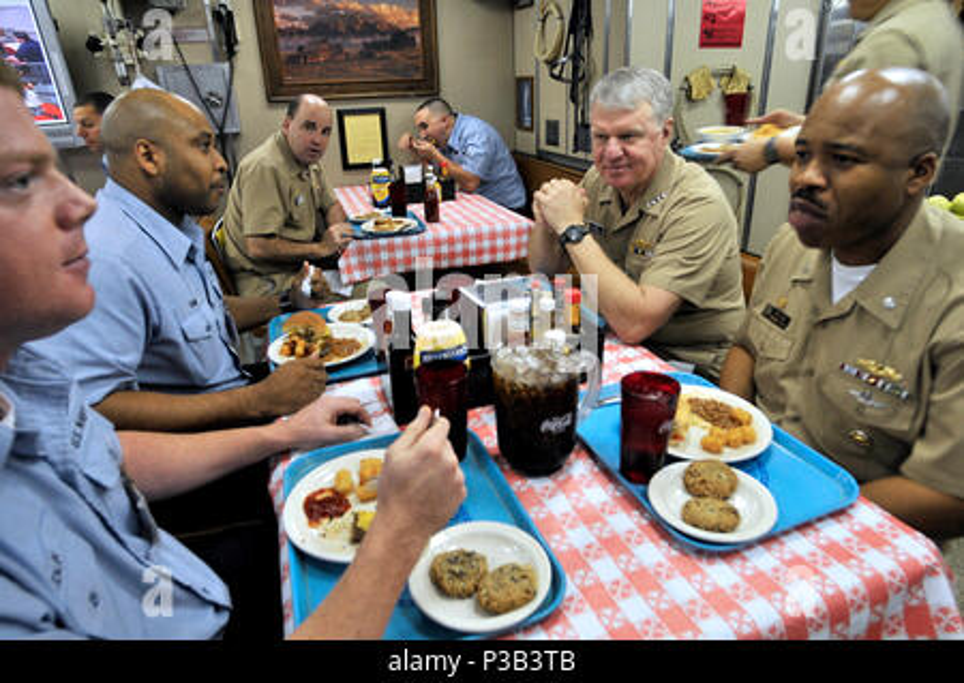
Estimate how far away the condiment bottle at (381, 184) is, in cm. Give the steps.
Edges: (382, 160), (377, 208)
Physical span ~ 31.0 cm
Apparent span = sqrt((382 - 377)**2 + (208 - 160)**2) = 48 px
Focal length ~ 560 px
Distance = focal length * physical span / apparent span = 560 * 31.0 / 48 = 361.7 cm
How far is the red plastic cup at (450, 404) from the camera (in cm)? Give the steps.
Edges: (458, 360), (461, 461)
Physical span ~ 18.8 cm
Apparent span = sqrt((461 - 458)**2 + (461 - 360)**2) = 101 px
Distance = focal length * physical span / apparent span = 560 * 18.8 / 101 = 104.2 cm
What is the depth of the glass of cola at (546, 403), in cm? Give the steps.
Edges: (543, 346), (543, 477)
Physical span ~ 23.2 cm
Apparent span = 477 - 346 = 131 px
Distance = focal length * physical span / apparent span = 560 * 23.2 / 131 = 99.2 cm
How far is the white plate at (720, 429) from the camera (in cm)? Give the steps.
Edges: (672, 429), (772, 429)
Physical span ~ 19.4 cm
Apparent span = 772 - 672 = 100 px
Distance = focal length * physical span / apparent span = 560 * 19.4 / 100 = 108.6 cm
